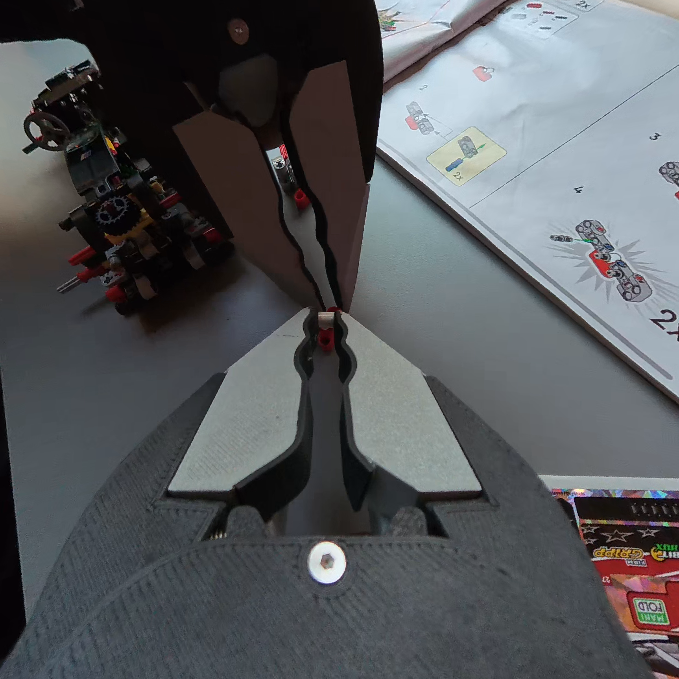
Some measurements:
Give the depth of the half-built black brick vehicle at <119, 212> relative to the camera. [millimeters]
151mm
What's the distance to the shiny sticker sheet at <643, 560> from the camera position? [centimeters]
12.0cm
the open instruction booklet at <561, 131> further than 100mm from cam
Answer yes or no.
yes
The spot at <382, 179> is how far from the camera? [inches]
8.1in
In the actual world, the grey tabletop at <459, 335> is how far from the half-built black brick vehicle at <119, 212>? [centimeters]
17.8cm
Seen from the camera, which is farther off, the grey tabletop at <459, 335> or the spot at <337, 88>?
the grey tabletop at <459, 335>
